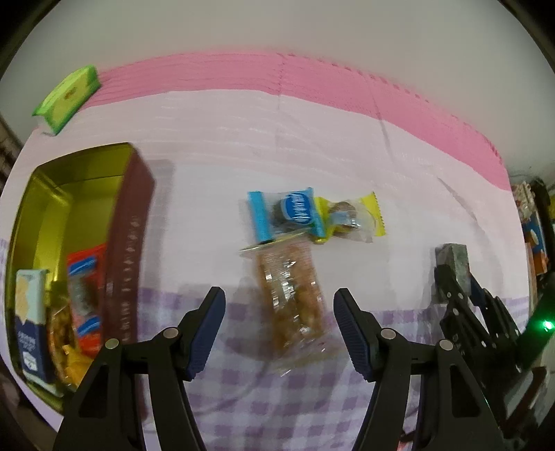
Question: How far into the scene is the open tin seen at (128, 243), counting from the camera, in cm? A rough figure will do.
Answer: Roughly 13cm

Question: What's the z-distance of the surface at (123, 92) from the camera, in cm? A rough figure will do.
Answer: Roughly 21cm

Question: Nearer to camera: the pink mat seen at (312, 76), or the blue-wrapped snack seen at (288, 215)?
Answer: The blue-wrapped snack

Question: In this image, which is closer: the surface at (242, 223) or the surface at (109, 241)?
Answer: The surface at (109, 241)

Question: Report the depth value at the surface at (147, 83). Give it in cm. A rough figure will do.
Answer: Roughly 22cm

